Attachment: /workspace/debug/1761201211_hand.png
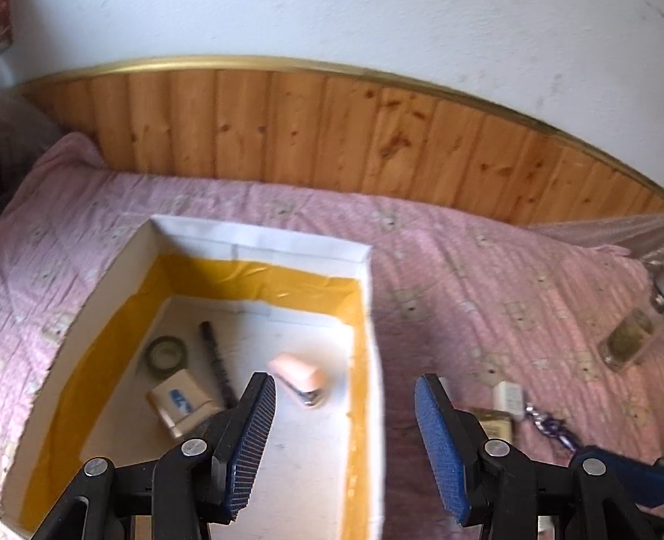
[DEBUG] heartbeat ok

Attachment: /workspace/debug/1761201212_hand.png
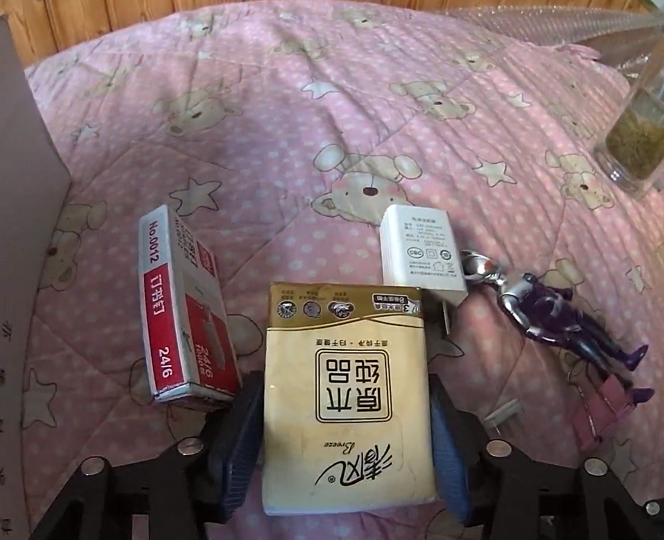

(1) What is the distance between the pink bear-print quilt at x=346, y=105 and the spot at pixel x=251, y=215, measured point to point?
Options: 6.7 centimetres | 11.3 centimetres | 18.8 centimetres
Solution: 11.3 centimetres
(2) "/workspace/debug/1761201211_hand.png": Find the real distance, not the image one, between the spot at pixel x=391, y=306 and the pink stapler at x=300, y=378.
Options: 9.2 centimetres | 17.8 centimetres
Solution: 17.8 centimetres
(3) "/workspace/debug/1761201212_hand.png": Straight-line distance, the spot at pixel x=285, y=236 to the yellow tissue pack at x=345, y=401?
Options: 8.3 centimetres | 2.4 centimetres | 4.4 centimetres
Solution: 8.3 centimetres
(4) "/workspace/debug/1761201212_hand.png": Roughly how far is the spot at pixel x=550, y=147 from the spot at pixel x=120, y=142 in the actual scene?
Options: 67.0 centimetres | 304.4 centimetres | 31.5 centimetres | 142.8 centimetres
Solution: 31.5 centimetres
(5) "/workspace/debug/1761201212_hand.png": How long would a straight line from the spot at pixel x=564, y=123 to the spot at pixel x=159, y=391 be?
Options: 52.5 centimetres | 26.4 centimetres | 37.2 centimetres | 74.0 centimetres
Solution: 37.2 centimetres
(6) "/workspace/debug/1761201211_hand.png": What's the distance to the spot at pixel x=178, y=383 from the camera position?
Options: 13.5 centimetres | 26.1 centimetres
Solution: 26.1 centimetres
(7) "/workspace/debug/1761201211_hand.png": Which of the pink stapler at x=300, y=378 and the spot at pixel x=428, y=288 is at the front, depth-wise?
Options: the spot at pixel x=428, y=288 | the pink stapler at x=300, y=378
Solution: the pink stapler at x=300, y=378
